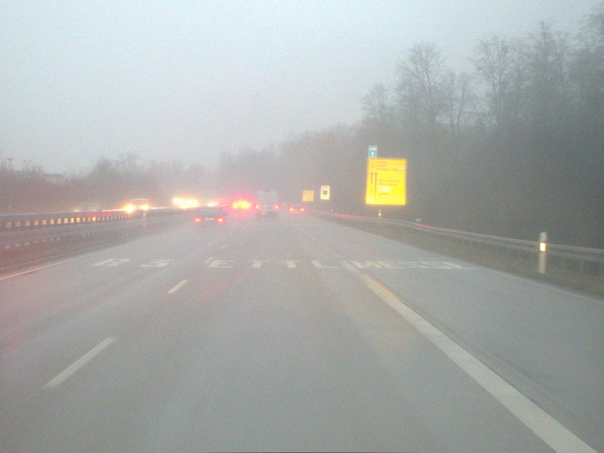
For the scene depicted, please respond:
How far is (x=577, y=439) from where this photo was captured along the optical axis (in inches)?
334

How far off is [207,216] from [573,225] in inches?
1601

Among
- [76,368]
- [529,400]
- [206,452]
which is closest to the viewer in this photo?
[206,452]

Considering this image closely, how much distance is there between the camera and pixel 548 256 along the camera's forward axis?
97.8 ft

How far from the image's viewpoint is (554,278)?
29889 mm

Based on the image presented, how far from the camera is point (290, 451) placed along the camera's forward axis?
7.97 metres

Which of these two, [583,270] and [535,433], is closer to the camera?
[535,433]

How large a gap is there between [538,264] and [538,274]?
1.20 ft

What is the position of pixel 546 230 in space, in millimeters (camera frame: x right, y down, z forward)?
(5624, 83, 29770)

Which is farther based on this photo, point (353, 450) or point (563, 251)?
point (563, 251)

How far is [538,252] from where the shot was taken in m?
29.9

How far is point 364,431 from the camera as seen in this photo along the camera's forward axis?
343 inches

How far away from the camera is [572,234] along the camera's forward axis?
1166 inches

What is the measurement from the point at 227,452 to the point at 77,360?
4305mm

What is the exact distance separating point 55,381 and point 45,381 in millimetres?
93

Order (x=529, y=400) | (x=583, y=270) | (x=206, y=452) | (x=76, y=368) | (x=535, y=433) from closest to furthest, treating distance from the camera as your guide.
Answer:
(x=206, y=452), (x=535, y=433), (x=529, y=400), (x=76, y=368), (x=583, y=270)

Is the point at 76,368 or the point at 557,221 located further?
the point at 557,221

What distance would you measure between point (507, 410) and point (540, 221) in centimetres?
2102

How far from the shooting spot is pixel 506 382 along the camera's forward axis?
430 inches

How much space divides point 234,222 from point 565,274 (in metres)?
40.1

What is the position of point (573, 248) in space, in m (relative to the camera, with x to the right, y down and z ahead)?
(6.26, 0.49, 29.77)

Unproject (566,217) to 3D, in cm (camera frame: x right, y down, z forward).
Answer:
(607, -21, 2977)

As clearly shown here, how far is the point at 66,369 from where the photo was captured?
11.8 meters
